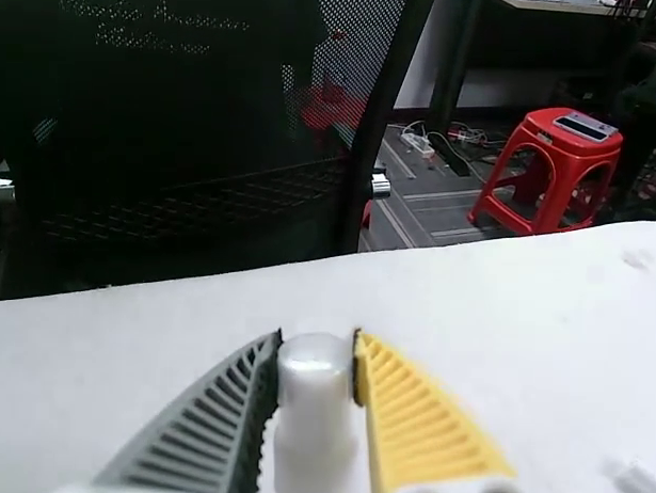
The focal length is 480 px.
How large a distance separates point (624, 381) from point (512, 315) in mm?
88

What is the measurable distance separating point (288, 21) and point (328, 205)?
260 millimetres

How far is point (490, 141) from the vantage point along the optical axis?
2132mm

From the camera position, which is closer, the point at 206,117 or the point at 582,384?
the point at 582,384

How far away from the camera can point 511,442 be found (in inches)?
11.95

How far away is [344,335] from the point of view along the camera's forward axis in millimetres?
353

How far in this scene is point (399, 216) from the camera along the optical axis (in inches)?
64.79

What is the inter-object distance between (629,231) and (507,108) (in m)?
1.92

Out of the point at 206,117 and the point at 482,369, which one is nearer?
the point at 482,369

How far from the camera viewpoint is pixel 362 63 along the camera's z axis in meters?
0.55

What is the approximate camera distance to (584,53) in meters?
2.03

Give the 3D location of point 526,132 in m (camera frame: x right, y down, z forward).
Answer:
(0.584, -0.334, 1.422)

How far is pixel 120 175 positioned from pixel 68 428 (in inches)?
13.27

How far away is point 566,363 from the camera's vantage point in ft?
1.17

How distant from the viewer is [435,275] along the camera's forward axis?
16.35 inches

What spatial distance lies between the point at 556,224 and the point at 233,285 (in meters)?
1.30

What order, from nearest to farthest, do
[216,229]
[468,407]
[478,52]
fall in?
[468,407] < [216,229] < [478,52]

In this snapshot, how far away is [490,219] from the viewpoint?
168.3 centimetres

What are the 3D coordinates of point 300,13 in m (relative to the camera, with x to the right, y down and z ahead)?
(-0.028, -0.234, 0.487)

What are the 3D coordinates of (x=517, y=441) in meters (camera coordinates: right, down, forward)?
(0.120, 0.123, 0.305)

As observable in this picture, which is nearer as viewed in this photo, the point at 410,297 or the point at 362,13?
the point at 410,297

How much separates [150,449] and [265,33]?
1.554ft

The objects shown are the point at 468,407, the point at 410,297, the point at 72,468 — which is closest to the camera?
the point at 72,468
